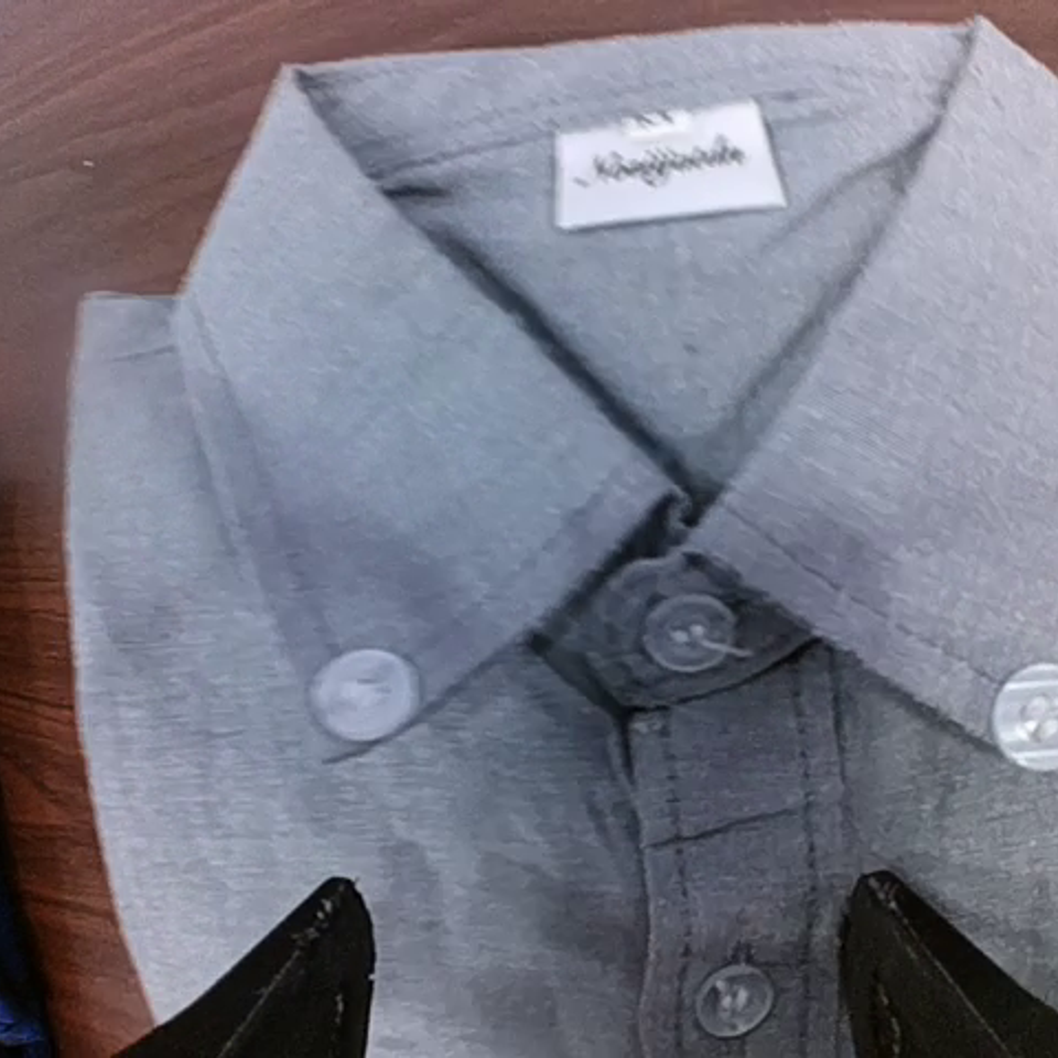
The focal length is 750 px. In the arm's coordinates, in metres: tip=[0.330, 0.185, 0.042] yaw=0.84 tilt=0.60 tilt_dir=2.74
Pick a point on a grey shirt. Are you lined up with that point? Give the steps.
Grey shirt: at (706, 523)
Where the gripper would land if lowered straight down: (618, 908)
Error right in the image ≈ 0.015 m
Error up in the image ≈ 0.054 m
Image right, in the arm's axes = (cos(yaw), sin(yaw)) = (cos(0.84), sin(0.84)) = (0.667, 0.745)
Image up, in the arm's axes = (-sin(yaw), cos(yaw)) = (-0.745, 0.667)
Move = error right × image right + error up × image up = 0.015 × (0.667, 0.745) + 0.054 × (-0.745, 0.667) = (-0.030, 0.047) m
Goal = tip + move = (0.330, 0.185) + (-0.030, 0.047) = (0.300, 0.232) m
Distance to move = √((-0.030)² + 0.047²) = 0.056 m
Lined up (within 0.02 m)? 0.056 ≥ 0.02, so no
